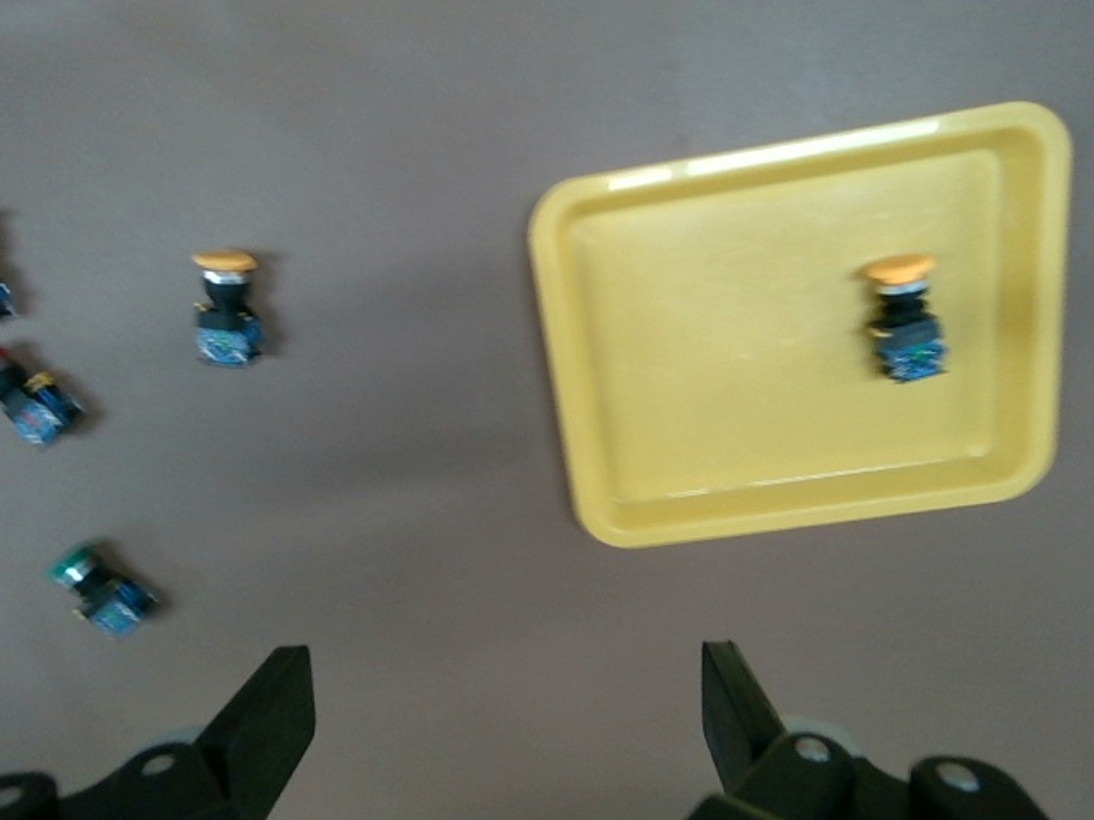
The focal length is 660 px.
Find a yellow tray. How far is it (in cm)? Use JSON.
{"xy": [684, 308], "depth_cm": 46.4}
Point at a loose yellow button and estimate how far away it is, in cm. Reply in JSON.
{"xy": [224, 311], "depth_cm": 45.6}
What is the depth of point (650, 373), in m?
0.479
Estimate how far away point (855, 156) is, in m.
0.415
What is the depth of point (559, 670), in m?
0.559
